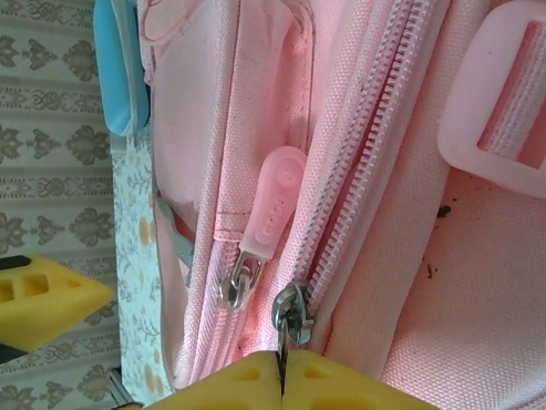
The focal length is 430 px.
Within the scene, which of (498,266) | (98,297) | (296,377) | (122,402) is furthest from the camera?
(122,402)

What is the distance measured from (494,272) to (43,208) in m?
0.745

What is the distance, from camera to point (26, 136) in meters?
0.689

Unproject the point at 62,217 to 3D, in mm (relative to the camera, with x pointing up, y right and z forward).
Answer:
(-22, -354, 727)

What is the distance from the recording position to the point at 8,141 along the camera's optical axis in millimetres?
676

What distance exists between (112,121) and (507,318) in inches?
20.00

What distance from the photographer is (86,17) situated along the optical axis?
73.0 centimetres

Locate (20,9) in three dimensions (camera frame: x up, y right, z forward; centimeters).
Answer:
(30.6, -39.5, 67.4)

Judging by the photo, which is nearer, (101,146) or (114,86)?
(114,86)

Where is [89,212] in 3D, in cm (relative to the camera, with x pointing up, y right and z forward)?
(-1.3, -31.9, 75.0)

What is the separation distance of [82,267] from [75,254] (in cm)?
2.7

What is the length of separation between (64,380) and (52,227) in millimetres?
266

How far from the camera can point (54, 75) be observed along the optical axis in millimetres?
708

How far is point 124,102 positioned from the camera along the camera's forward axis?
0.509 meters

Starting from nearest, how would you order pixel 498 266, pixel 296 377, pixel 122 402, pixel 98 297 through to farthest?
pixel 296 377 < pixel 498 266 < pixel 98 297 < pixel 122 402

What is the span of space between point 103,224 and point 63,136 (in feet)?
0.531

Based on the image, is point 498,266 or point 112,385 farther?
point 112,385

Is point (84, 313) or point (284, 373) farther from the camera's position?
point (84, 313)

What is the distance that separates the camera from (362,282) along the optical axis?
0.333 ft

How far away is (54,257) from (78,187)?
0.404 feet

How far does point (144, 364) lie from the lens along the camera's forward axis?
1.997 ft

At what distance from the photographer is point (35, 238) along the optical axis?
705mm

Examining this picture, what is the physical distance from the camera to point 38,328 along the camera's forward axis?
197 millimetres
